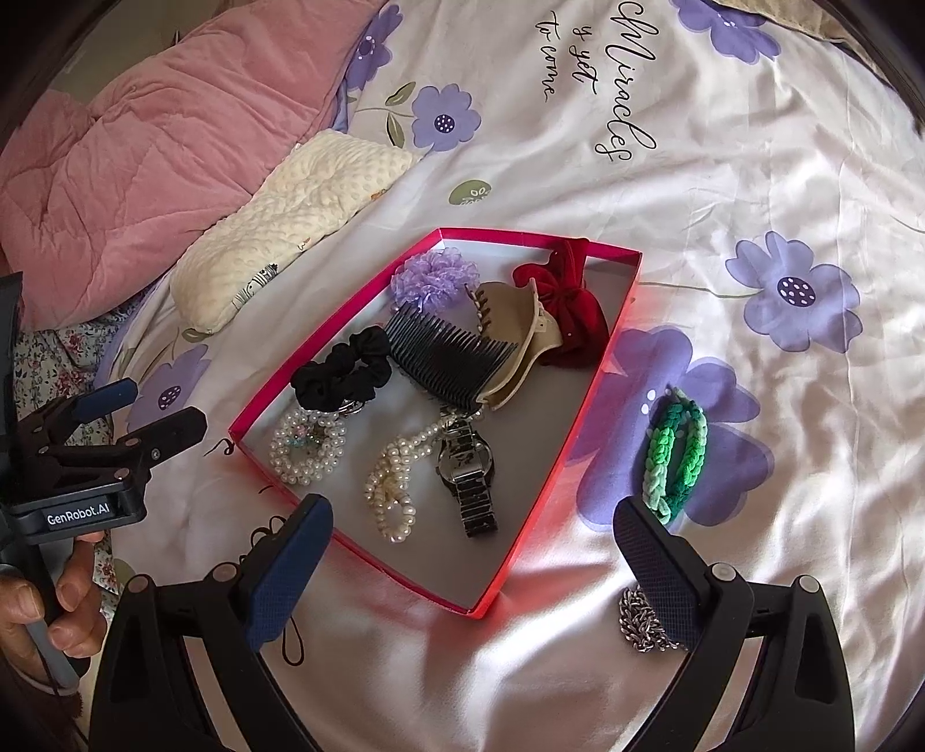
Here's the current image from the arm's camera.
the location of the red bow seen at (567, 313) relative to the shallow red box seen at (540, 424), in camera left/right, up/down, forward/back: 2.7 cm right, 7.4 cm up and 3.4 cm forward
Pushing the metal watch seen at (472, 469) to the purple flower seen at (434, 278) moves it, in depth from the camera, farther
The move from the red bow seen at (567, 313) to the black comb seen at (451, 362) in camera left/right, up/down and forward/back is 7.9 cm left, 3.6 cm down and 1.5 cm back.
The purple flower seen at (434, 278) is the target; the vertical direction the metal watch seen at (472, 469) needs to travel in the image is up.
